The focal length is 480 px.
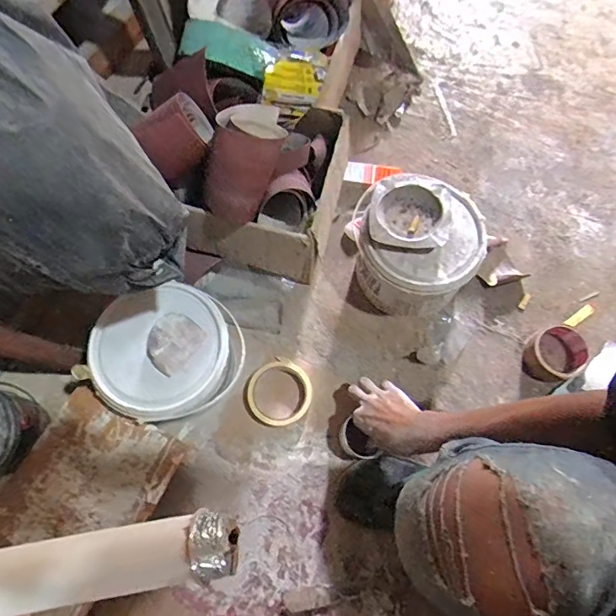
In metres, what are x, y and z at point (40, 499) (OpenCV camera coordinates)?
(-0.337, 0.241, 0.601)

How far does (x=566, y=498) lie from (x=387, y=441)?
36.2 cm

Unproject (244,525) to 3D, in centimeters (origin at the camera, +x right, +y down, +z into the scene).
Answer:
(-9.0, 31.1, 68.0)

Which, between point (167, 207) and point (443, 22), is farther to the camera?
point (443, 22)

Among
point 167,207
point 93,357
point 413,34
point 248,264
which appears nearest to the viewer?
point 167,207

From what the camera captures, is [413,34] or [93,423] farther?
[413,34]

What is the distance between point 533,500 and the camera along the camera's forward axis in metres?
0.252

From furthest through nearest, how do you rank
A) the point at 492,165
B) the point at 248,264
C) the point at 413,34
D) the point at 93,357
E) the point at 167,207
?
the point at 413,34
the point at 492,165
the point at 248,264
the point at 93,357
the point at 167,207

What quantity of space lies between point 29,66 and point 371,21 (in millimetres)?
684

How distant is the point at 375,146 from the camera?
90.3 centimetres

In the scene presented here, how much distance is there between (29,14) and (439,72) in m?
0.812

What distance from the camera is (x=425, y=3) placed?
1.059 m

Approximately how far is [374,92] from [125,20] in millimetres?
461

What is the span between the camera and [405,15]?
3.366 ft

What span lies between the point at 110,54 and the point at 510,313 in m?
0.803

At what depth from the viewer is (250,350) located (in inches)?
29.86

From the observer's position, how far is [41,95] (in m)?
0.370

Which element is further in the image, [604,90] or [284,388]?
[604,90]

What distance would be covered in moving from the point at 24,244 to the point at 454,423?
18.71 inches

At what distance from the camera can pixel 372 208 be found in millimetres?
684

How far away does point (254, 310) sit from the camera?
781mm

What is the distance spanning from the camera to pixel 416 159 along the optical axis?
91.2 centimetres

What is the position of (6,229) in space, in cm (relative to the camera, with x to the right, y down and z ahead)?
(-24.7, -6.4, 39.1)
